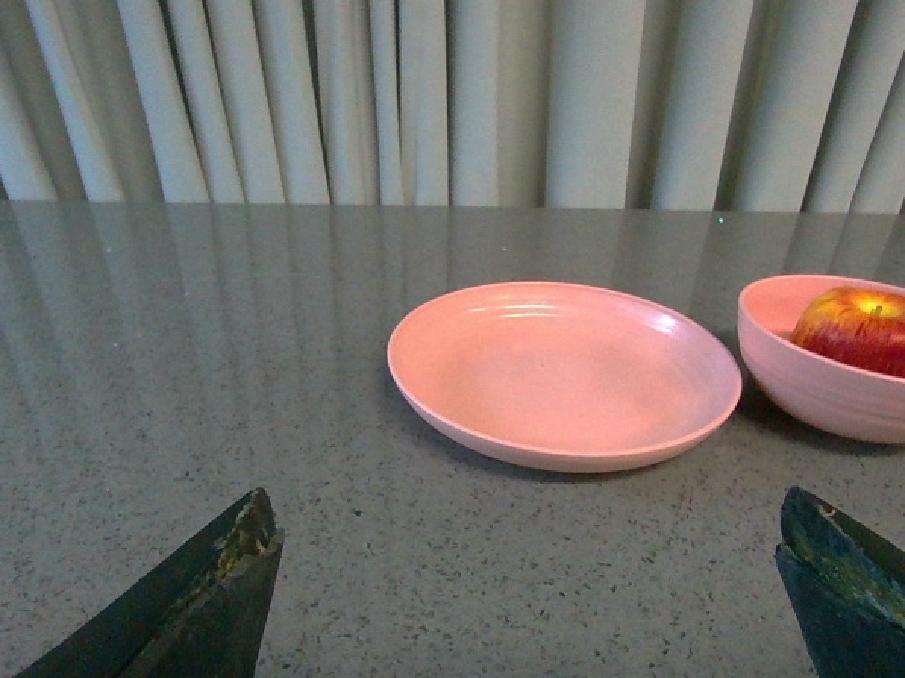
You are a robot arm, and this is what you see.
<question>Please report the distance between the lens and the plate at [561, 376]. (Unit: centimeters)</question>
<answer>36.5cm</answer>
<question>Would you say the bowl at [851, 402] is left or right of the gripper?</question>
<answer>right</answer>
<question>Horizontal alignment with the plate at [561, 376] requires moving which way, left or right?</question>
<answer>right</answer>
<question>How far away from the fingertips is the apple? (Unit: centimeters)</question>
<answer>28.5cm</answer>
<question>How far forward until the jaws are level with the bowl? (Unit: centimeters)</question>
<answer>16.0cm</answer>
